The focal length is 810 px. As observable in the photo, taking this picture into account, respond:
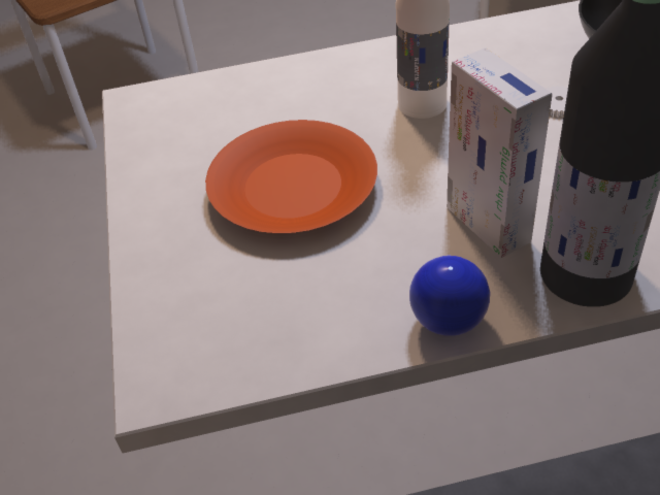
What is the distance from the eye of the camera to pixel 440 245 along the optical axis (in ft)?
2.722

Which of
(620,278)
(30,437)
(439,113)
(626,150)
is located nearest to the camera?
(626,150)

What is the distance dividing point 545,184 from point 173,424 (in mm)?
466

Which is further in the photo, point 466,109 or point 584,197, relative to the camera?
point 466,109

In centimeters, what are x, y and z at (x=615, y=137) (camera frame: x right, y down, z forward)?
(21.8, -8.4, 62.1)

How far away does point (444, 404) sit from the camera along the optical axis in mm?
1774

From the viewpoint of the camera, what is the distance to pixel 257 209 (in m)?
0.884

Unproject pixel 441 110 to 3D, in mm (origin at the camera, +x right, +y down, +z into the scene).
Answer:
(136, -166, 984)

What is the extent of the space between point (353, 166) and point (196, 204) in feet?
0.591

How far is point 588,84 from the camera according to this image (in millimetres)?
610

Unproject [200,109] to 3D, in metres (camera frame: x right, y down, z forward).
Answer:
(-0.164, -0.174, 1.029)

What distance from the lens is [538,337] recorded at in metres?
0.740

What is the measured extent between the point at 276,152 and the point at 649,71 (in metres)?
0.464

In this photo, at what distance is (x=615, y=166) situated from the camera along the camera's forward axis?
63.9cm

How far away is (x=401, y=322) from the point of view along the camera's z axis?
0.764 metres

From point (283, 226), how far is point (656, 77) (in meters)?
0.398

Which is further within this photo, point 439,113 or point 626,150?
point 439,113

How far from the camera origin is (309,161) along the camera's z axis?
934mm

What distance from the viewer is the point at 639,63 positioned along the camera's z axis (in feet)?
1.921

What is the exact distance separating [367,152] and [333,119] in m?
0.104

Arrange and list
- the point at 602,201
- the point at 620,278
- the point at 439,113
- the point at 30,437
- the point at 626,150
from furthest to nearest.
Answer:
the point at 30,437 → the point at 439,113 → the point at 620,278 → the point at 602,201 → the point at 626,150

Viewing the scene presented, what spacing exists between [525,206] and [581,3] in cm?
38.8

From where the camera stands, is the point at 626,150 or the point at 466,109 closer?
the point at 626,150
